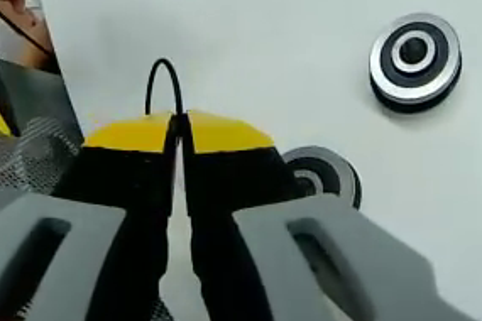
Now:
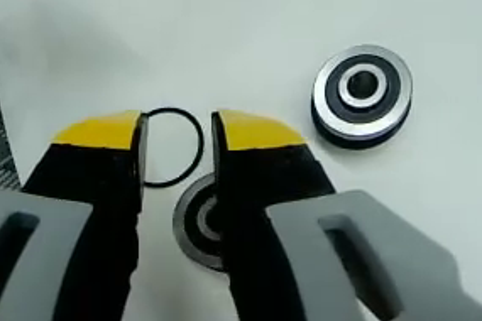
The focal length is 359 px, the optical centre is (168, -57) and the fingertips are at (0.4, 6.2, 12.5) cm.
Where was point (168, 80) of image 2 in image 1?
[234, 72]
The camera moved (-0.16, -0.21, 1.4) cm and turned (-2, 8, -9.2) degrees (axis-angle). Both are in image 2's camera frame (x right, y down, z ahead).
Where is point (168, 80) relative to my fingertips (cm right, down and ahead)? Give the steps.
In image 1: (234, 72)
Lens distortion: too large to triangulate
Estimated depth ~ 18.6 cm
Right of the camera ~ 0.0 cm
Down from the camera ~ 7.5 cm
From the fingertips = (right, down, depth) - fingertips = (0.0, 7.5, 18.6) - (0.4, 6.2, 12.5) = (-0.4, 1.3, 6.1) cm
If I closed now, would that point be between the fingertips? no
